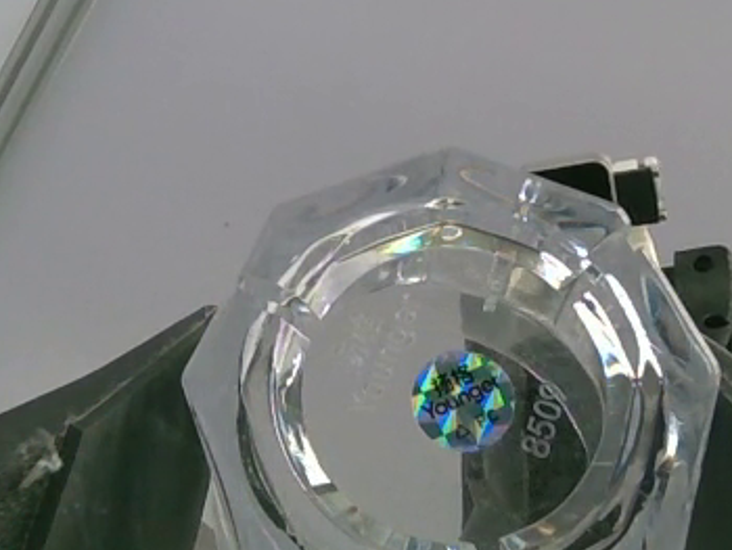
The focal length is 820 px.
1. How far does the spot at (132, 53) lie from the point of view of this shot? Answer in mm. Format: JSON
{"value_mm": 774}
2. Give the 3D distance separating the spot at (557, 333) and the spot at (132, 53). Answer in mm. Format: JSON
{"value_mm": 747}
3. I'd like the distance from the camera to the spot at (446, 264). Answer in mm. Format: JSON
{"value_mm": 104}
